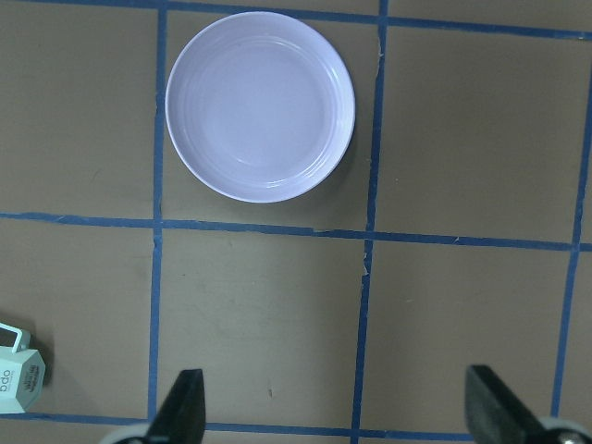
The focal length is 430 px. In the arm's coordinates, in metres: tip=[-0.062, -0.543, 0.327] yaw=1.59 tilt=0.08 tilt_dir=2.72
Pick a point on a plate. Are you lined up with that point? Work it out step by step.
Plate: at (262, 104)
Where the gripper would land: (302, 260)
Gap right in the picture ≈ -0.042 m
Gap up in the picture ≈ 0.179 m
Picture right, in the arm's axes = (cos(yaw), sin(yaw)) = (cos(1.59), sin(1.59)) = (-0.019, 1.000)
Picture up, in the arm's axes = (-sin(yaw), cos(yaw)) = (-1.000, -0.019)
Move = gap right * picture right + gap up * picture up = -0.042 * (-0.019, 1.000) + 0.179 * (-1.000, -0.019) = (-0.178, -0.045) m
Target = tip + move = (-0.062, -0.543) + (-0.178, -0.045) = (-0.240, -0.588) m
Distance to move = sqrt((-0.178)^2 + (-0.045)^2) = 0.184 m
Lined up (within 0.02 m)? 0.184 >= 0.02, so no
